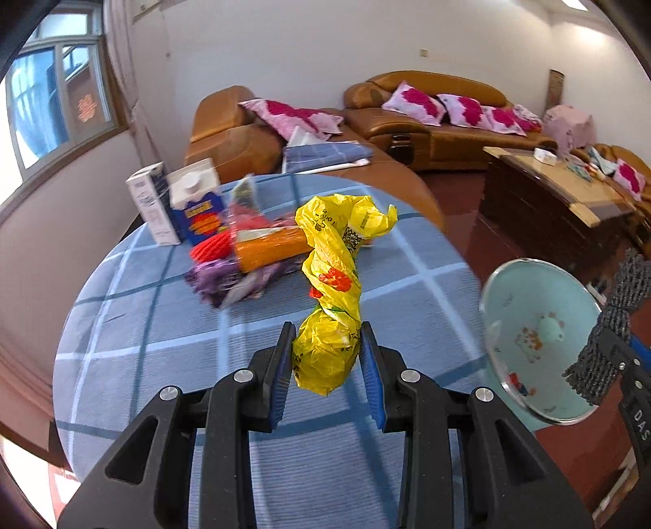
Operator: farther from camera: the surface at (341, 54) than the twisted yellow plastic bag at (334, 268)? (Y/N)
Robot: Y
Operator: What's the z-distance of the surface at (407, 183) from the camera, in meters?
Robot: approximately 0.882 m
Operator: Length of the straight line joining the round tabletop at (162, 366) and the surface at (341, 54), in meters?
Robot: approximately 2.679 m
Operator: Which sits further from the lens, the round tabletop at (162, 366) or the surface at (126, 177)?
Robot: the surface at (126, 177)
